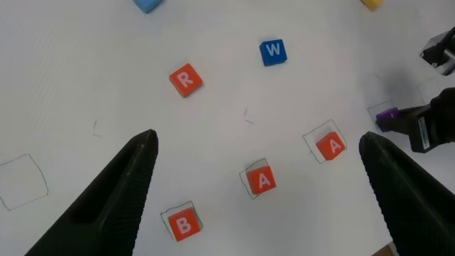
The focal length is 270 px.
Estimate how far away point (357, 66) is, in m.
0.417
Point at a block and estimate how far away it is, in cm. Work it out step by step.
Location: (271, 47)
Endpoints: (270, 41), (276, 63)
Size in the image = √((276 − 270)² + (63 − 41)²) = 23 px
Actual size ≈ 3.1 cm
Depth = focal length × actual size ÷ size in the image = 270 × 3.1 ÷ 23 = 36.4 cm
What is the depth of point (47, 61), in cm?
30.2
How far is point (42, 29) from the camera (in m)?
0.303
